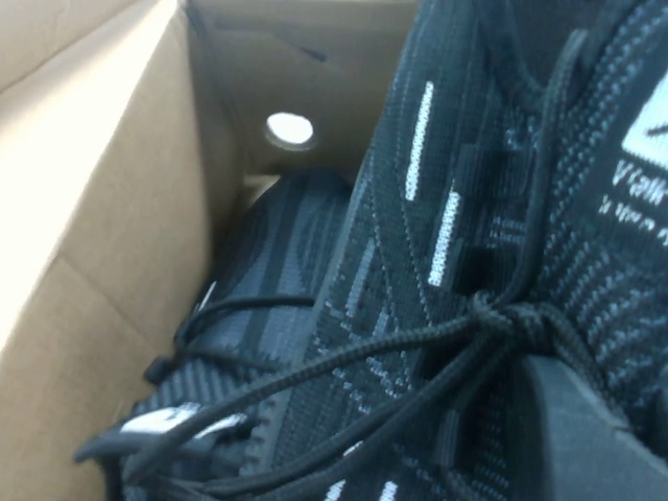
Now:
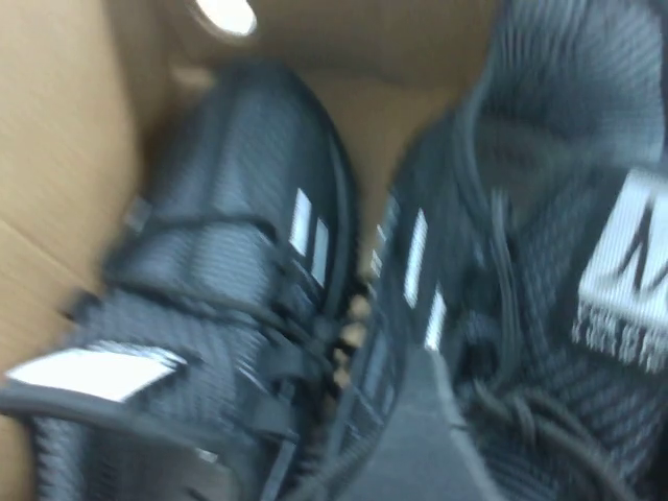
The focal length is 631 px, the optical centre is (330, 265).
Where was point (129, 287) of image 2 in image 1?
[204, 357]
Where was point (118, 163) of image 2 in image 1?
[194, 253]
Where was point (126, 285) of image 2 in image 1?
[202, 355]
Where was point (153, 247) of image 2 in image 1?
[225, 324]
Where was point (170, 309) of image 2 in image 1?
[238, 376]
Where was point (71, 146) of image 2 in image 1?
[161, 238]
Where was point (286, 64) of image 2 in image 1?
[339, 173]
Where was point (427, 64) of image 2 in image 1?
hidden
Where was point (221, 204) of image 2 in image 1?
[283, 289]
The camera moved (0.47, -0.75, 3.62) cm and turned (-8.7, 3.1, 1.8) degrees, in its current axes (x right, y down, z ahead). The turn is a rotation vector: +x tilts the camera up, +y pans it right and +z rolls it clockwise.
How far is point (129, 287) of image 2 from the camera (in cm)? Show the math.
Match in image 1: (204, 357)
Lens distortion: small
With the camera's turn undone = (204, 357) rotated by (8.7, -3.1, -1.8) degrees = (171, 266)
Disparity in x = 171 - 129 = 42 px
Pixels from centre = 171 - 330 = -159 px
Depth = (focal length × move right - pixels from centre × move ahead) / disparity = (631 × 0.47 - (-159) × 3.62) / 42 = (296.57 - (-575.58)) / 42 = 872.15 / 42 = 20.8 cm
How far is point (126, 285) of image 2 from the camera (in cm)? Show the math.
Match in image 1: (202, 355)
Lens distortion: small
With the camera's turn undone = (202, 355) rotated by (8.7, -3.1, -1.8) degrees = (169, 264)
Disparity in x = 169 - 126 = 43 px
Pixels from centre = 169 - 330 = -161 px
Depth = (focal length × move right - pixels from centre × move ahead) / disparity = (631 × 0.47 - (-161) × 3.62) / 43 = (296.57 - (-582.82)) / 43 = 879.39 / 43 = 20.5 cm
